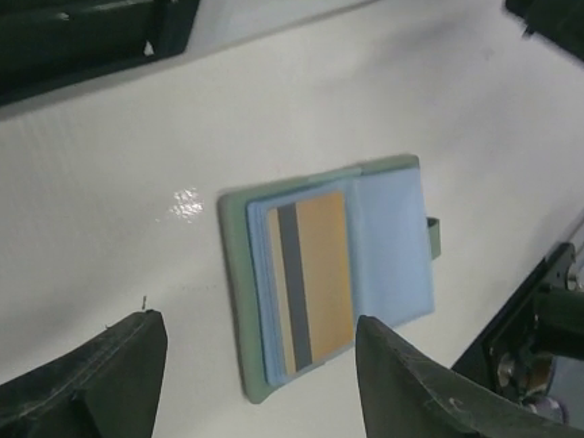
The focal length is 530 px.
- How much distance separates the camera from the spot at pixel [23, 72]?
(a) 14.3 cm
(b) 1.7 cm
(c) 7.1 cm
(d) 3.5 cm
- a
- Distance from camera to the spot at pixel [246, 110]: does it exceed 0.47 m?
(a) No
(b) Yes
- a
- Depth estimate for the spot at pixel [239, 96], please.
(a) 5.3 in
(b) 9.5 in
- b
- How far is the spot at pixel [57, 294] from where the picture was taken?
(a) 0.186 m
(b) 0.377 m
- a
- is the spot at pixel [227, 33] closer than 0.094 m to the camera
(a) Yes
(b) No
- b
